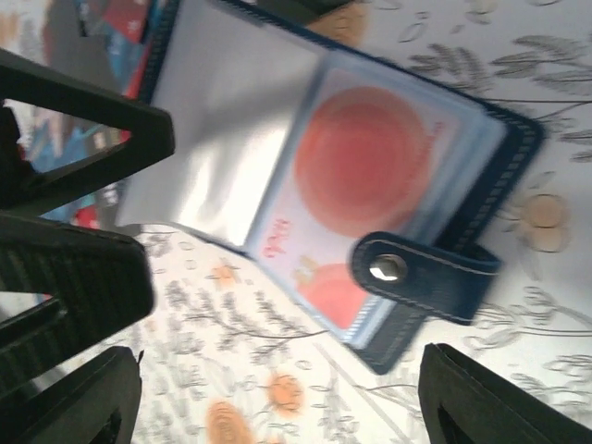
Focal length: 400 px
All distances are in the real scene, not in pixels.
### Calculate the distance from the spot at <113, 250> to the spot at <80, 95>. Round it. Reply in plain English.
I get 7 cm.

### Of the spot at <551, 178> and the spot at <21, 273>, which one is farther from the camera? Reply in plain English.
The farther one is the spot at <551, 178>.

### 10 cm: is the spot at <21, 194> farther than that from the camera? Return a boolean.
True

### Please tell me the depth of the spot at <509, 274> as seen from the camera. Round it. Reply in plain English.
It's 13 cm away.

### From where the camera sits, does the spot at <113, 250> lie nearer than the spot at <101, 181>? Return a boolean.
True

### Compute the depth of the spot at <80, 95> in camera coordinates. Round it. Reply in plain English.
It's about 12 cm away.

